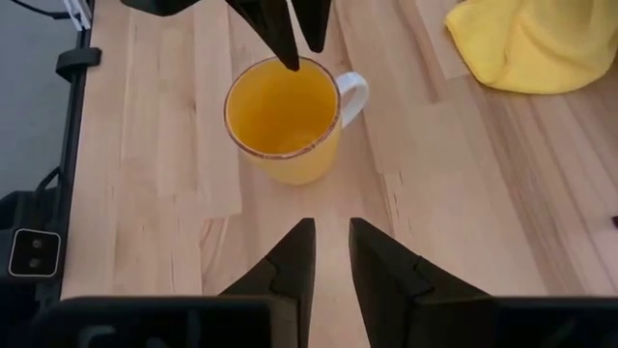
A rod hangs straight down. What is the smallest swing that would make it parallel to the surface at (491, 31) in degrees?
87

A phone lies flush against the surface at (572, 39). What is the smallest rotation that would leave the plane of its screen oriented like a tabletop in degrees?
28

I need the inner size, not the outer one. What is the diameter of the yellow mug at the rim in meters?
0.08

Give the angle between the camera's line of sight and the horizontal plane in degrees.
69

